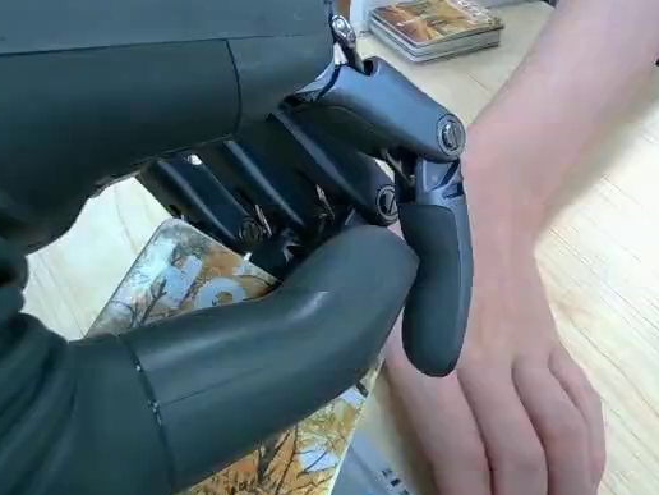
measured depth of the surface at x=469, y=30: 38cm.
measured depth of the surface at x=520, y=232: 22cm.
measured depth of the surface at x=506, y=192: 23cm.
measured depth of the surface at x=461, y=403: 17cm.
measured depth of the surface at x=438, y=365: 13cm.
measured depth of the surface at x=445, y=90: 35cm.
